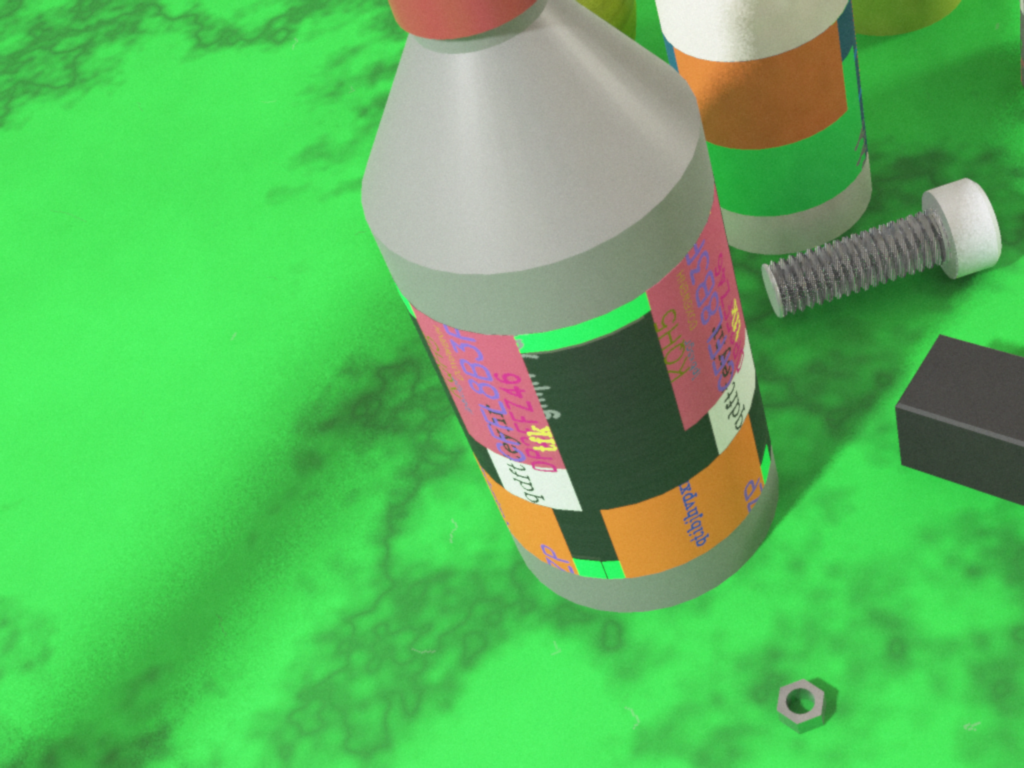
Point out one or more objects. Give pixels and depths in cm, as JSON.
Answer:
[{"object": "bolt", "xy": [892, 250], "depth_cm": 37.5}]

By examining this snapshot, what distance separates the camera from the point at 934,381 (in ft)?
1.090

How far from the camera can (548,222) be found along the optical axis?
0.255 m

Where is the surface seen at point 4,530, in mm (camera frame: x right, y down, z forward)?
(-151, 44, 419)

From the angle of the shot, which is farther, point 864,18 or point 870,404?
point 864,18

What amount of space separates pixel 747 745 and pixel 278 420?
17.6 centimetres

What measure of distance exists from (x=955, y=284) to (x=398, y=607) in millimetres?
173

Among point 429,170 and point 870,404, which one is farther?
point 870,404

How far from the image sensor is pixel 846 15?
36.4 cm

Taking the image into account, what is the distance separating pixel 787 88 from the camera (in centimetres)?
36.5

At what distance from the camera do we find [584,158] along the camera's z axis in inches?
9.99

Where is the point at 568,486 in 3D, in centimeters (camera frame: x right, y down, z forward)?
(1.2, 2.2, 30.6)

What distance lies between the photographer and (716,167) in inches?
15.48

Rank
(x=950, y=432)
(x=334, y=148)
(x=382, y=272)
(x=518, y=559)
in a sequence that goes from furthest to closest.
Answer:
1. (x=334, y=148)
2. (x=382, y=272)
3. (x=518, y=559)
4. (x=950, y=432)

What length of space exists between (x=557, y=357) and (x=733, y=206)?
0.145 m

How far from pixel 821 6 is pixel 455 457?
15.2 cm

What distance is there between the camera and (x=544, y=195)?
0.833ft

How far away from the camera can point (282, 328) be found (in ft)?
1.462
